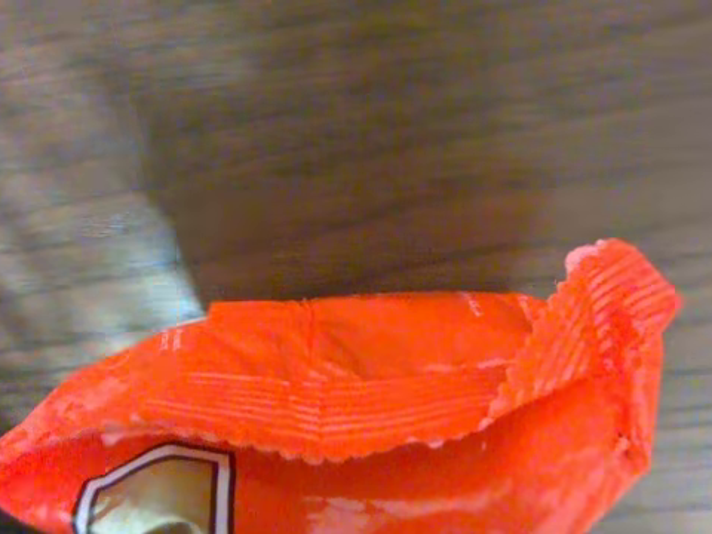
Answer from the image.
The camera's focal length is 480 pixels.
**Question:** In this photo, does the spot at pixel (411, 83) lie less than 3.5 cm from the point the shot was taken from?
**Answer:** No.

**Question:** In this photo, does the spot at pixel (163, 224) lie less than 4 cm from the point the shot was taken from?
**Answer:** No.

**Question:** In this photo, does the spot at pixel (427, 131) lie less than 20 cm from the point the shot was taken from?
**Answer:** Yes.

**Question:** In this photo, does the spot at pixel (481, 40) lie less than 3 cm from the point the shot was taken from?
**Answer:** No.

